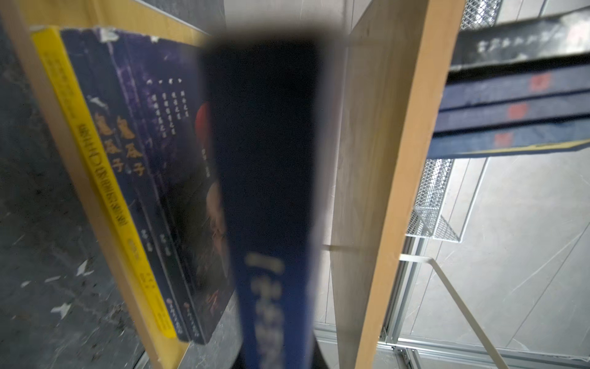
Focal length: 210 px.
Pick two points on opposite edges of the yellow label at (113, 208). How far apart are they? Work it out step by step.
Real size ≈ 19.9 cm
Edges: (43, 29), (162, 333)
Size in the image = √((162 - 43)² + (333 - 29)²) = 326 px
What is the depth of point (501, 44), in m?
0.073
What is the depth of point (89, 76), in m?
0.093
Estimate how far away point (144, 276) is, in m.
0.149
